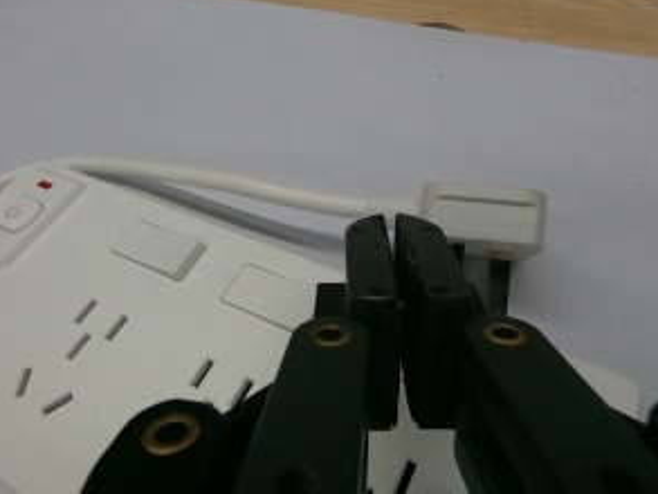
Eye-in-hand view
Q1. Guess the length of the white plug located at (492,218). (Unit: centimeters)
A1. 3.2

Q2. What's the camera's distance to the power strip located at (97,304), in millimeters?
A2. 142

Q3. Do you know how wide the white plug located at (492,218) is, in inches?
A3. 0.7

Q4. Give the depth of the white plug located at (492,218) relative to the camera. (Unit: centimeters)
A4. 13.5

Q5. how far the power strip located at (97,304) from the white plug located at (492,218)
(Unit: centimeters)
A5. 11.6

